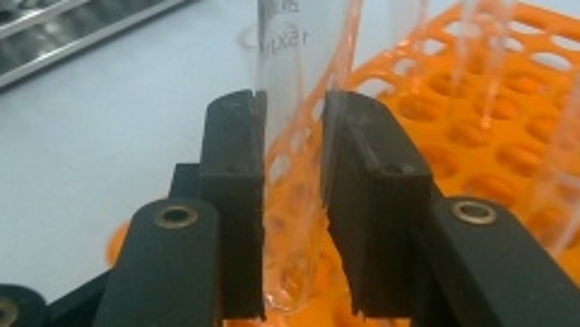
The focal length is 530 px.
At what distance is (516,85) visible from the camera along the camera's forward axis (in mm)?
235

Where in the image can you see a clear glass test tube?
(311, 34)

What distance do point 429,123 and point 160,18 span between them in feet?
0.807

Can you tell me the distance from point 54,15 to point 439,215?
1.035ft

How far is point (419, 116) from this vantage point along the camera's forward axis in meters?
0.221

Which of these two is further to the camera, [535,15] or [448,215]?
[535,15]

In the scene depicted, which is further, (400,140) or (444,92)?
(444,92)

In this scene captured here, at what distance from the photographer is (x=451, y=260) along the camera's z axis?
0.229 feet

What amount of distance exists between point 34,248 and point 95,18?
0.588ft

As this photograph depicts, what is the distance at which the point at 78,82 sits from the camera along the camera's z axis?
12.89 inches

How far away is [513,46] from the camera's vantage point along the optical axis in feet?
0.827

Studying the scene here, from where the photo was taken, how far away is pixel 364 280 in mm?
84

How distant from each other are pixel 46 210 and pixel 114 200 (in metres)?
0.034

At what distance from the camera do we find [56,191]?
262 millimetres

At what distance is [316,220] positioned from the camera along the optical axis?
9.2cm

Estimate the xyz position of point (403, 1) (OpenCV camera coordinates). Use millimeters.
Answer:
(46, -66, 214)

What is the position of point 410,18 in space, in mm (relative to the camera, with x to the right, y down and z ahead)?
(50, -61, 220)

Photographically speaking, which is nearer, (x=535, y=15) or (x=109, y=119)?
(x=535, y=15)
